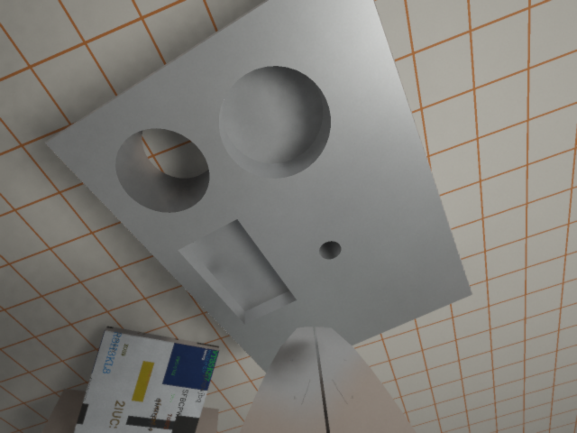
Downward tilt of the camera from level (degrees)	60 deg
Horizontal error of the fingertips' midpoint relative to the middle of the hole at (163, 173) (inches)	2.6 inches
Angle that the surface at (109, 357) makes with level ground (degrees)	28 deg
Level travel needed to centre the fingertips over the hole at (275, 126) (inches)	2.2 inches
